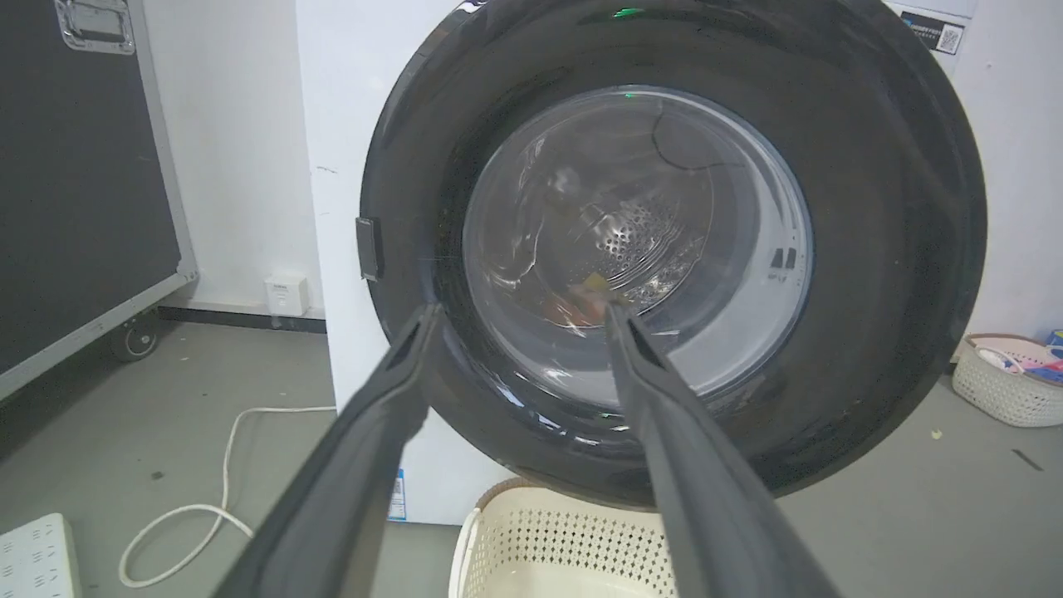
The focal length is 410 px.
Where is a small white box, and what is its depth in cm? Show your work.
Location: (286, 297)
Edge pixels: (266, 294), (308, 294)
Apparent size = 308 - 266 = 42 px
Physical size ≈ 11.0 cm
Depth = focal length * physical size / apparent size = 410 * 11.0 / 42 = 107.4 cm
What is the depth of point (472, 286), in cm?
46.1
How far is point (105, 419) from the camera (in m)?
0.781
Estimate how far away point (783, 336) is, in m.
0.410
